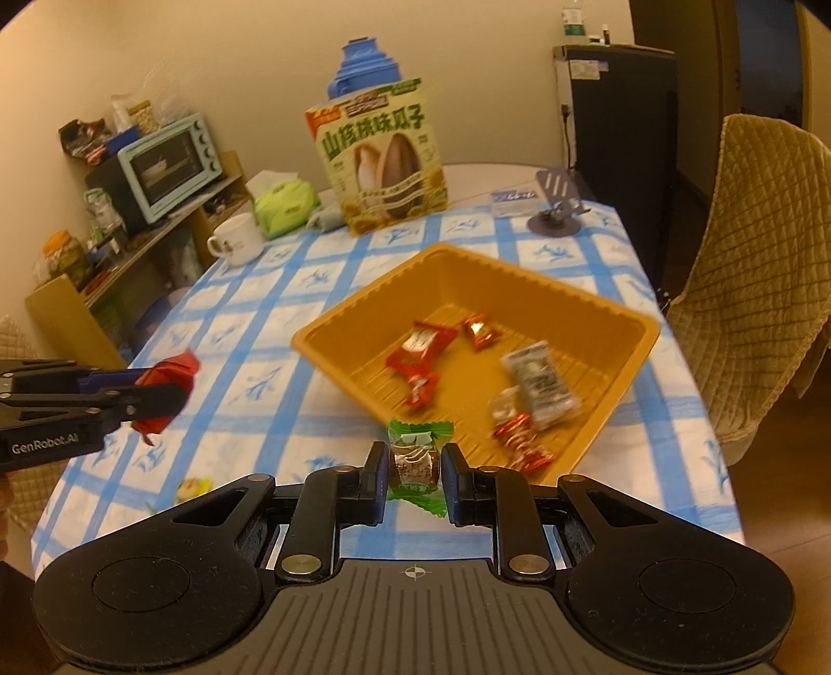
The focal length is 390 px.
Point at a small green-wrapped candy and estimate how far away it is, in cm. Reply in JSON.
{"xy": [414, 457], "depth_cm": 12.8}
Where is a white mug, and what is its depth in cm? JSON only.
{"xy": [237, 242], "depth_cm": 66.1}
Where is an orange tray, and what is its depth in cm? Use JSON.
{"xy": [522, 275], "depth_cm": 36.7}
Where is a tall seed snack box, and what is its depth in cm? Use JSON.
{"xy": [385, 156], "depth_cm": 57.5}
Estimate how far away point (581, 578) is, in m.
0.051
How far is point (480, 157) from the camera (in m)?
1.176
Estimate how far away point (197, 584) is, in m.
0.047
